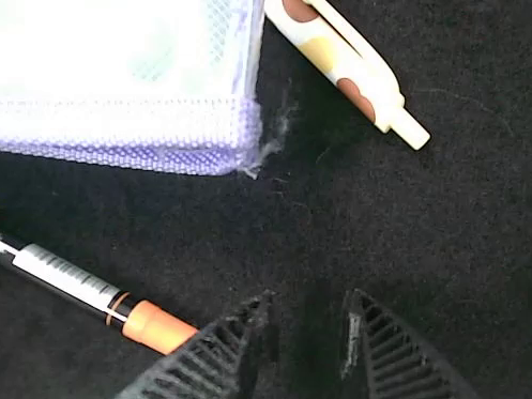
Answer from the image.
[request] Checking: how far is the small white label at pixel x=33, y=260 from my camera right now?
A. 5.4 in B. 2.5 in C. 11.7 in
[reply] A
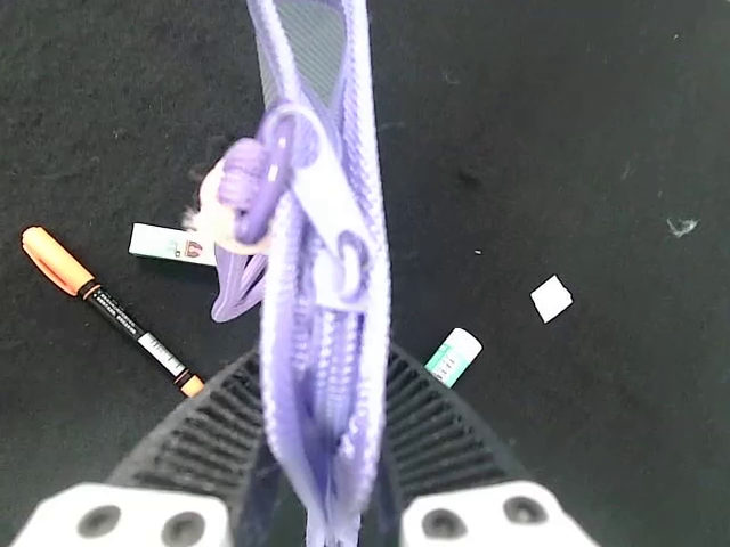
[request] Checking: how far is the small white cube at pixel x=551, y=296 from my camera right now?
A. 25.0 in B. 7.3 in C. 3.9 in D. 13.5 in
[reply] D
